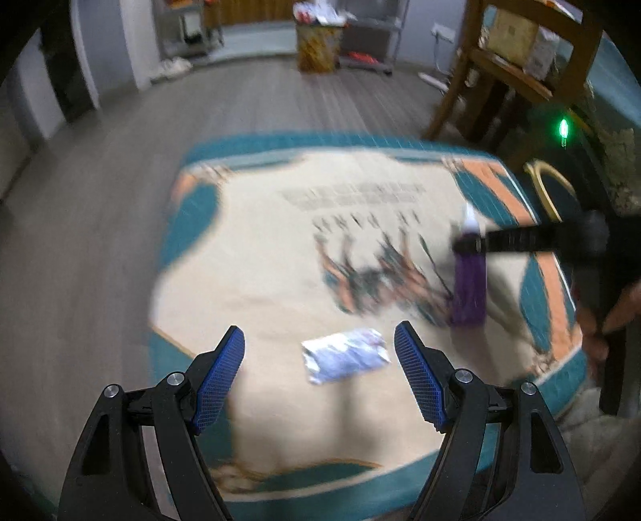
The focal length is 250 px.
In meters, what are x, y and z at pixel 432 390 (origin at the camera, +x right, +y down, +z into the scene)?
(0.038, 0.043, 0.071)

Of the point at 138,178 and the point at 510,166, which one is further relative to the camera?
the point at 138,178

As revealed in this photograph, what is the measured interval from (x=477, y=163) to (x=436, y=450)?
0.387 m

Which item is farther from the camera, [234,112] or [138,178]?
[234,112]

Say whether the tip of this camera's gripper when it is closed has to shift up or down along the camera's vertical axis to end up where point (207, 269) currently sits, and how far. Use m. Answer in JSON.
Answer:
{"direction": "up", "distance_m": 0.031}

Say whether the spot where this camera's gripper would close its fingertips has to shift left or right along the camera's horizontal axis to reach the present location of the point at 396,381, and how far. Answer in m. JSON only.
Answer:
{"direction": "right", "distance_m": 0.057}

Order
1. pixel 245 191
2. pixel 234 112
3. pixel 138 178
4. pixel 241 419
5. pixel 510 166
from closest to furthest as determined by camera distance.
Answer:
pixel 241 419
pixel 245 191
pixel 510 166
pixel 138 178
pixel 234 112

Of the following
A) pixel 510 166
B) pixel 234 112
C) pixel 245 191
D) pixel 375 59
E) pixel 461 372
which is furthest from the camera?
pixel 375 59

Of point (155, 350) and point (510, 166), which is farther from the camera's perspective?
point (510, 166)

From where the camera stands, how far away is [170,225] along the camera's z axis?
0.212 meters

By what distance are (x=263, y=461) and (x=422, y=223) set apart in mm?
261

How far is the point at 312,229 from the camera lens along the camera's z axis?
0.225m

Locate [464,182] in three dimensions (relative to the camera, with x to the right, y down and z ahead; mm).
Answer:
(197, -113, 287)

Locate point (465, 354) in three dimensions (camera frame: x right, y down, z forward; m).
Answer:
(0.127, 0.080, 0.181)

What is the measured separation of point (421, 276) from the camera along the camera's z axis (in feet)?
0.704

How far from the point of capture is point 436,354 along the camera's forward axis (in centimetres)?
8.6

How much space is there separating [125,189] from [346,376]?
2.475 feet

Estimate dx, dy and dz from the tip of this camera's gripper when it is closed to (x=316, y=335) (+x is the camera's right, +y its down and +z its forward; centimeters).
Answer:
(-0.4, 1.9, 5.0)

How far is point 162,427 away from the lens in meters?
0.047

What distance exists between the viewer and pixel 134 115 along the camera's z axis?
2.461 ft

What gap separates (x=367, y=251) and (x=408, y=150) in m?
0.183

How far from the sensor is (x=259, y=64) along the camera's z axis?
102.9cm

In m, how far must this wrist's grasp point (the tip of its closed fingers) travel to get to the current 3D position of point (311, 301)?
0.063

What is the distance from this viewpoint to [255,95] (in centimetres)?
80.0

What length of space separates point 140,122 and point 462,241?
1.198 meters

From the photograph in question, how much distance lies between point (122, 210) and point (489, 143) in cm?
132.4

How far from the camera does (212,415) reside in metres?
0.068
